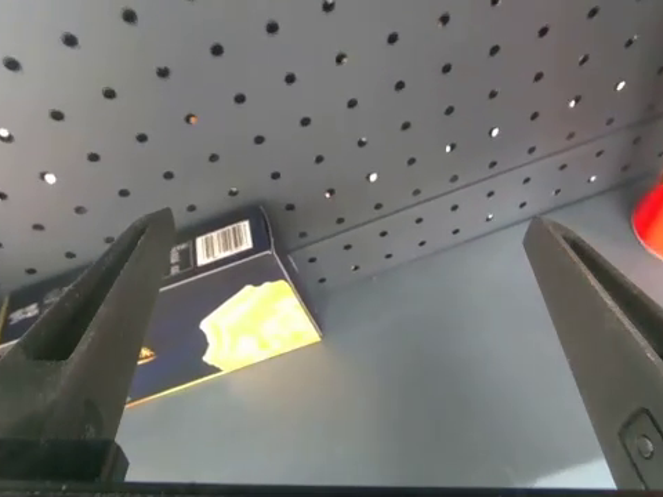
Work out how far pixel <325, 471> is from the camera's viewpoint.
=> 25.3 cm
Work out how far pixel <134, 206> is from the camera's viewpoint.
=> 24.2 cm
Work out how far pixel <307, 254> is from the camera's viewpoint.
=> 30.2 cm
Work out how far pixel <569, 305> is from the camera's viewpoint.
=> 10.7 cm
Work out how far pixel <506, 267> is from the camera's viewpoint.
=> 31.0 cm
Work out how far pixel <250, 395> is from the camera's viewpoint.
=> 29.2 cm
